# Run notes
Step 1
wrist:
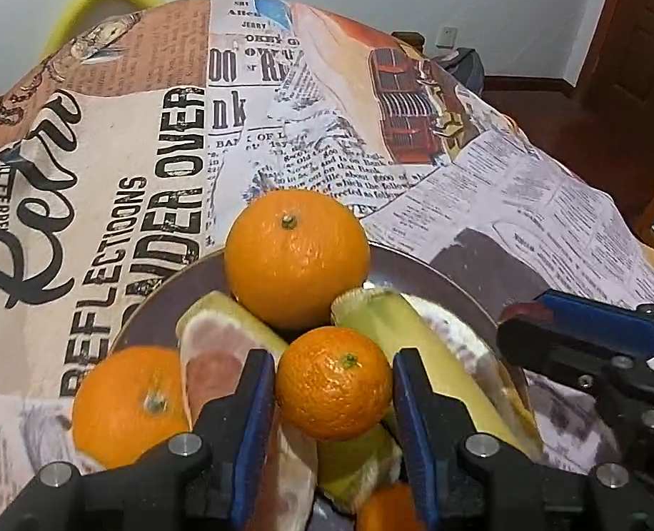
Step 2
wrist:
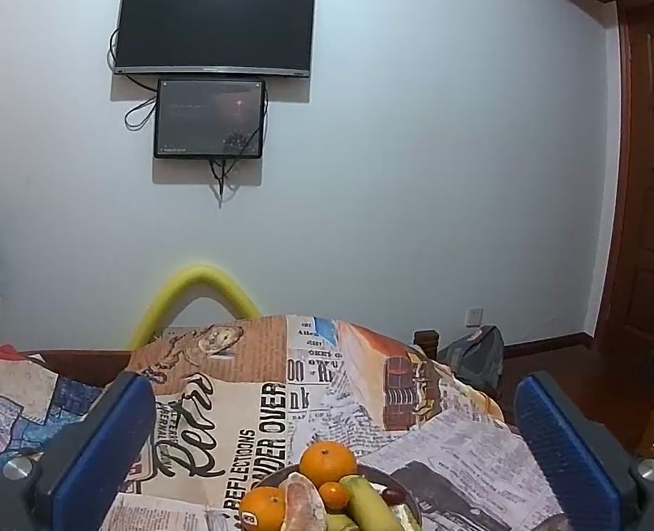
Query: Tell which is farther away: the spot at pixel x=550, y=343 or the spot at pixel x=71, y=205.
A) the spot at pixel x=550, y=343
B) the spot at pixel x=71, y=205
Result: A)
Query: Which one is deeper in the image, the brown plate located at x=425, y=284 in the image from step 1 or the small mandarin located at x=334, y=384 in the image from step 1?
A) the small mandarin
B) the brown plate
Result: B)
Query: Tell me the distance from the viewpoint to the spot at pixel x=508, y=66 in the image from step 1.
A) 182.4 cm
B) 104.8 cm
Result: A)
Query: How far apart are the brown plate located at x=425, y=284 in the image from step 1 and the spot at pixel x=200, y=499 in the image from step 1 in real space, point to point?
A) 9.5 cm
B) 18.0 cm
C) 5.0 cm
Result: B)
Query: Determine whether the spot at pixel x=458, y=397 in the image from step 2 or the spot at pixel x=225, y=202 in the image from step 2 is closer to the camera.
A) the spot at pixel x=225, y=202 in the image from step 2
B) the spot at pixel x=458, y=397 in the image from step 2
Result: B)
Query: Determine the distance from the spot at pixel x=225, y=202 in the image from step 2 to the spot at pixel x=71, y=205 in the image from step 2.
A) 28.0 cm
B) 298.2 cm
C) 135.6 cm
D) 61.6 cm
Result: D)
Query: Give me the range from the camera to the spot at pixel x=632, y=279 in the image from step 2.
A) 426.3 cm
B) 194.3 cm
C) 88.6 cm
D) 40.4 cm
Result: B)
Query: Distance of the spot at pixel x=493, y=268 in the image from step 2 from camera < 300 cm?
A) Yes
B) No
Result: A)
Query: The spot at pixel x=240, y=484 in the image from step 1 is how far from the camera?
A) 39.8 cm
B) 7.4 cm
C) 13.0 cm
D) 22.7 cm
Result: B)
